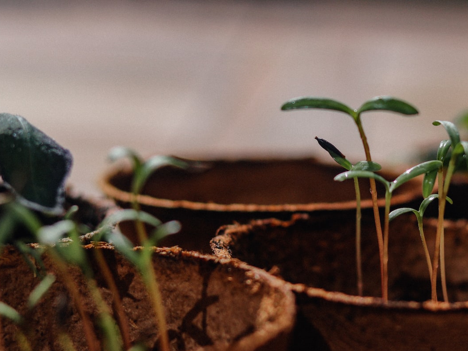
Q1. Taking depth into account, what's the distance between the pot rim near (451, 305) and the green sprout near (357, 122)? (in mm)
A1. 43 mm

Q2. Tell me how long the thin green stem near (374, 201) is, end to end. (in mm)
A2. 39 mm

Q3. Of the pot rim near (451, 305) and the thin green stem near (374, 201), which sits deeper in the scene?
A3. The thin green stem

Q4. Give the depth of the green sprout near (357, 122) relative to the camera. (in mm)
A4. 196 mm

